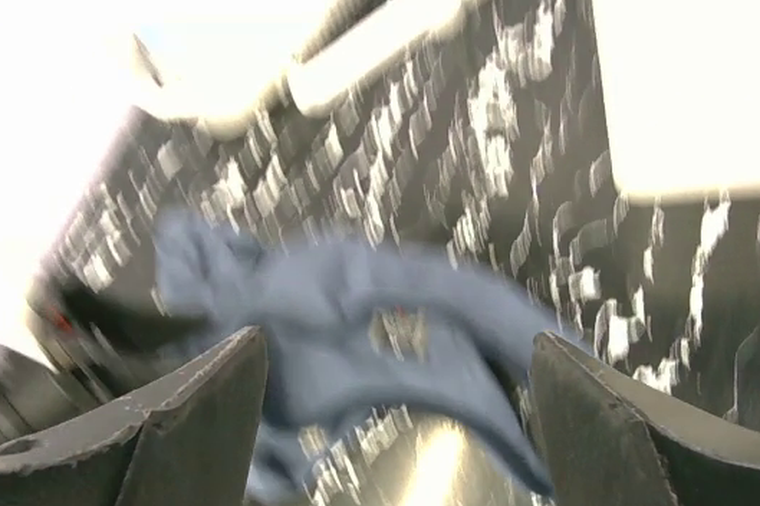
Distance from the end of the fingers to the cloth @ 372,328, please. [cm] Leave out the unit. 29.6
